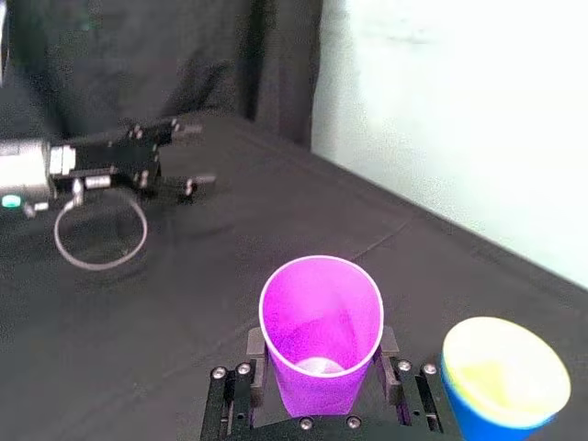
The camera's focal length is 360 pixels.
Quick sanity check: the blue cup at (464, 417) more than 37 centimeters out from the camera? No.
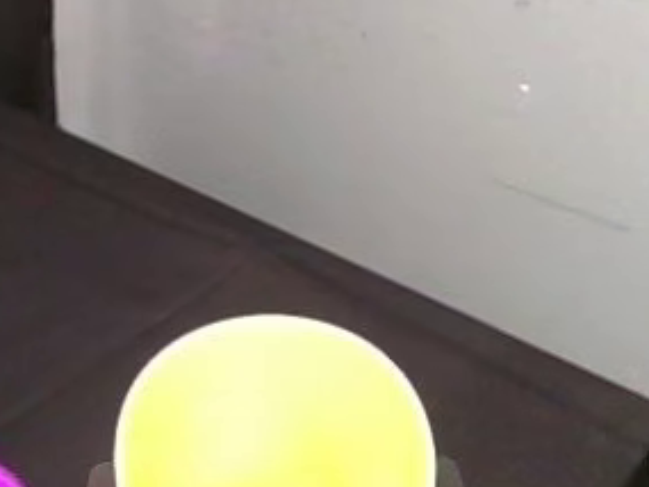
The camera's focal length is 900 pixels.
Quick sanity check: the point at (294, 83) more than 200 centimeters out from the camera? No.
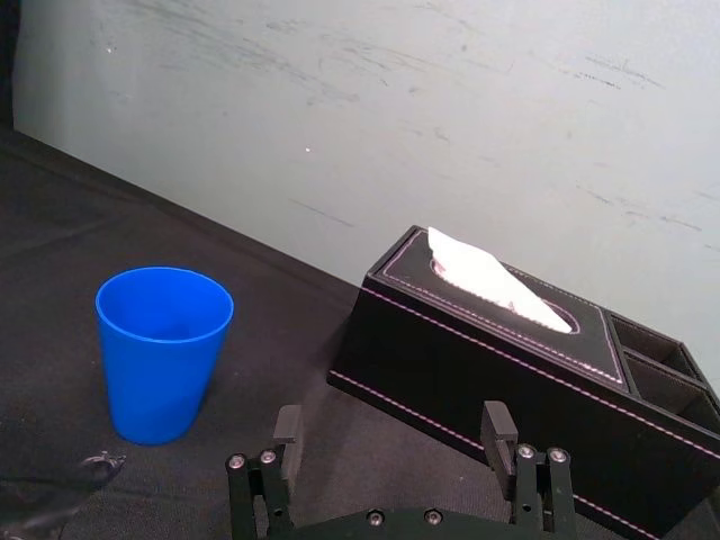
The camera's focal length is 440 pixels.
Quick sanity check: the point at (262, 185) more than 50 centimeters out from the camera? Yes.
